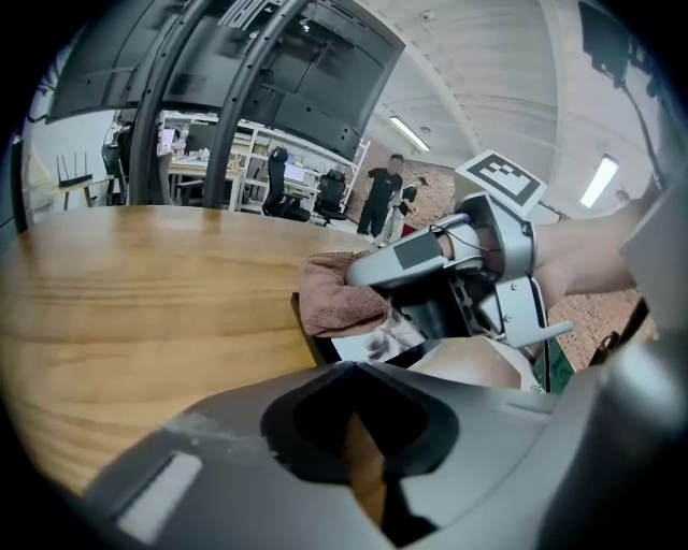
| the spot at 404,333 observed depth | 173 mm. |
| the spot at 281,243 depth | 285 mm. |
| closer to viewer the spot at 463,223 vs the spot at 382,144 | The spot at 463,223. |
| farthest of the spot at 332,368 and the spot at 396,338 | The spot at 396,338. |
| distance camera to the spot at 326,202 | 2789 mm. |
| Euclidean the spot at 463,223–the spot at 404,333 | 127 mm. |
